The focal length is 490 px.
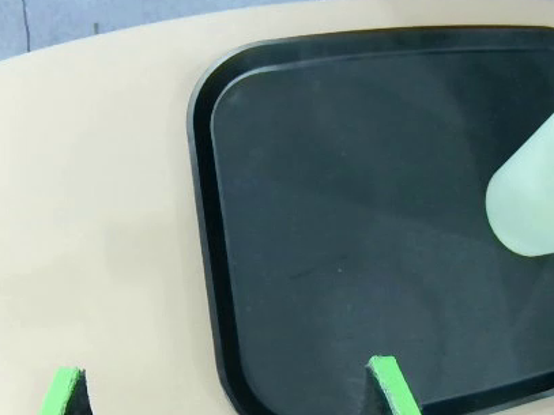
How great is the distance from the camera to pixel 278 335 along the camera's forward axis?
29.3 cm

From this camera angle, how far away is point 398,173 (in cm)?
31.9

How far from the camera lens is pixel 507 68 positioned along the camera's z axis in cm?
34.2

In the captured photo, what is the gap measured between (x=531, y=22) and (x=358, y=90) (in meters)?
0.178

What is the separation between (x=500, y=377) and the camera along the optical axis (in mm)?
288

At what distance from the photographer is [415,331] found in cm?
29.5

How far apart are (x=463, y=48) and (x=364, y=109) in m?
0.100

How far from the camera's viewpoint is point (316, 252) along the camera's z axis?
1.003 feet

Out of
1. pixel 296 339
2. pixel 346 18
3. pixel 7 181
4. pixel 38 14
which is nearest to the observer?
pixel 296 339

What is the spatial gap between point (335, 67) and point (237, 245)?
14.3 cm

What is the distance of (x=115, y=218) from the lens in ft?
1.026

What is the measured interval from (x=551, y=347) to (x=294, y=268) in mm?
188

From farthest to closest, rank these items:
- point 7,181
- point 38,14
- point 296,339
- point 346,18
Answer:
1. point 38,14
2. point 346,18
3. point 7,181
4. point 296,339

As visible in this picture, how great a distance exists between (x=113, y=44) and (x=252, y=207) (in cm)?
16.7

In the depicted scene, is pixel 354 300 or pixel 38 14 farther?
pixel 38 14

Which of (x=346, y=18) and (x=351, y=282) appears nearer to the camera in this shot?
(x=351, y=282)

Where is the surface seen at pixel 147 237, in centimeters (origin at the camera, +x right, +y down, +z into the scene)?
(-8.3, 1.9, 31.0)

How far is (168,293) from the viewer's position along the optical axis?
0.990ft

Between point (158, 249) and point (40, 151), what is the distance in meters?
0.116

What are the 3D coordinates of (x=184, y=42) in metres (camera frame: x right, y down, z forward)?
(-0.066, -0.122, 0.345)

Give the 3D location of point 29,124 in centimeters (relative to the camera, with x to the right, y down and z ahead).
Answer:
(-18.1, -6.4, 32.8)

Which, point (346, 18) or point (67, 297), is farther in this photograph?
point (346, 18)

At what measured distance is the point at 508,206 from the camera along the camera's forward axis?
0.918ft
